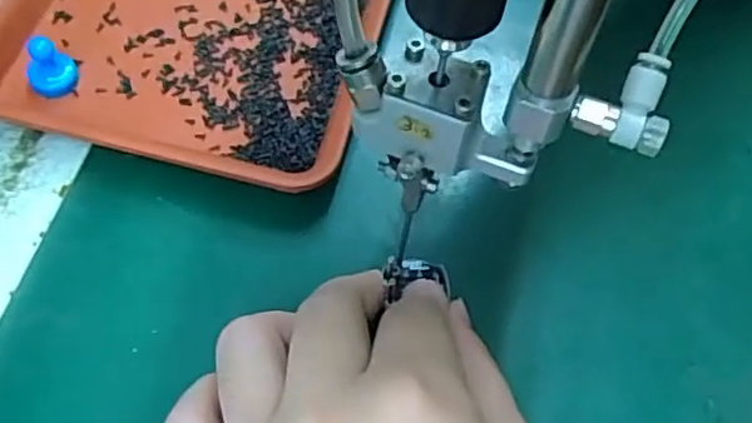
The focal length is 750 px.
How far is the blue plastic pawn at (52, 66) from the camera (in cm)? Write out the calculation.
Endpoints: (46, 36), (47, 98)
Actual span ≈ 2.4 cm
Apparent span = √((47 - 46)² + (98 - 36)²) = 62 px
Distance from the camera = focal length · actual span / apparent span = 750 · 2.4 / 62 = 29.0 cm
